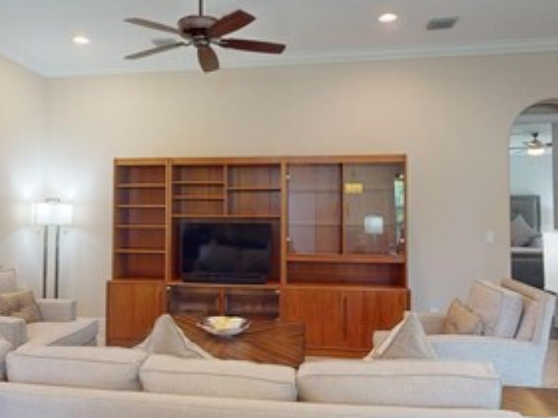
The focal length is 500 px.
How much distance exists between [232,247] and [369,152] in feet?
6.02

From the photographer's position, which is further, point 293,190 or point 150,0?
point 293,190

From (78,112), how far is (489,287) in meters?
4.86

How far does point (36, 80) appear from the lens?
19.0ft

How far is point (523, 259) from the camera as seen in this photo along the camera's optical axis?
6.56m

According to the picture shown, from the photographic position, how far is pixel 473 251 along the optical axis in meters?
5.51

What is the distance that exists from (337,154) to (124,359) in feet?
13.4

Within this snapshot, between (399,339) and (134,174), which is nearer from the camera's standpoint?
(399,339)

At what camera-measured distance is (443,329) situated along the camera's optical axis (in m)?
3.89

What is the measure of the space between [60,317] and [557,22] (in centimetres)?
533

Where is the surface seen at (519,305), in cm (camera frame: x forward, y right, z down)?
(346, 155, 63)

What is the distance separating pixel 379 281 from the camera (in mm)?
5554

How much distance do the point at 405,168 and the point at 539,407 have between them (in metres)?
3.36

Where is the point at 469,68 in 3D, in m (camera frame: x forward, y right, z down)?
(5.50, 1.99, -1.51)

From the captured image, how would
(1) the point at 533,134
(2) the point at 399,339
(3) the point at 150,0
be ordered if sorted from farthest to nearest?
(1) the point at 533,134
(3) the point at 150,0
(2) the point at 399,339

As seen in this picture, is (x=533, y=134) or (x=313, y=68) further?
(x=533, y=134)

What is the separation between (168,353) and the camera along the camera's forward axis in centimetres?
217

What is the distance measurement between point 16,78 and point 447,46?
474 centimetres

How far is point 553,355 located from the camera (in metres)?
5.40

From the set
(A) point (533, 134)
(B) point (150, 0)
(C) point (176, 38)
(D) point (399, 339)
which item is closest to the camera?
(D) point (399, 339)

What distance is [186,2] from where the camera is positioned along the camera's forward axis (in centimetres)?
418

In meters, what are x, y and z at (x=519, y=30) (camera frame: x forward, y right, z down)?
(5.05, 2.30, -1.74)

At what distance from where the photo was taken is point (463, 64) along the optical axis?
5502 mm
